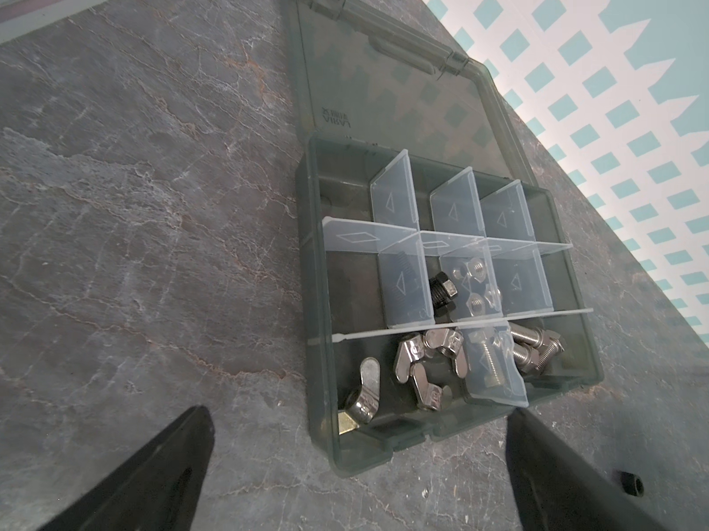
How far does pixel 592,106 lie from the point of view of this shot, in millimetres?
445 mm

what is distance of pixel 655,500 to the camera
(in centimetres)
37.4 cm

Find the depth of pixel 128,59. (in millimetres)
202 mm

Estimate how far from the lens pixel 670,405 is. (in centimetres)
46.2 cm

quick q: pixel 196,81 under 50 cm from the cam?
Yes

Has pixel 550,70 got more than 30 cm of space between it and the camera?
Yes

